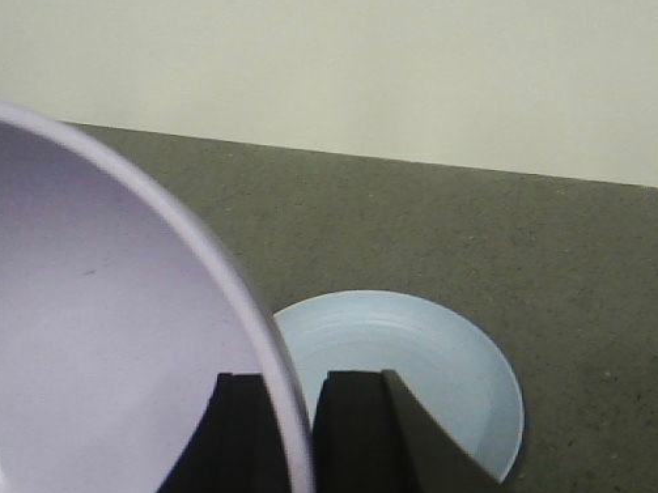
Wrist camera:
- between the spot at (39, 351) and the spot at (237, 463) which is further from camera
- the spot at (39, 351)
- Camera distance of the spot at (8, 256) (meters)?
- 0.150 metres
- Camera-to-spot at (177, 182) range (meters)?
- 0.795 metres
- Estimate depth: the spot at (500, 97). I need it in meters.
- 0.734 metres
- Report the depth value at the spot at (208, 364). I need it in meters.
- 0.146 metres
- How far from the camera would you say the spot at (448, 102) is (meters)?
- 0.757 metres
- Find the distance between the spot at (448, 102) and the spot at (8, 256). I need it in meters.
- 0.665 metres
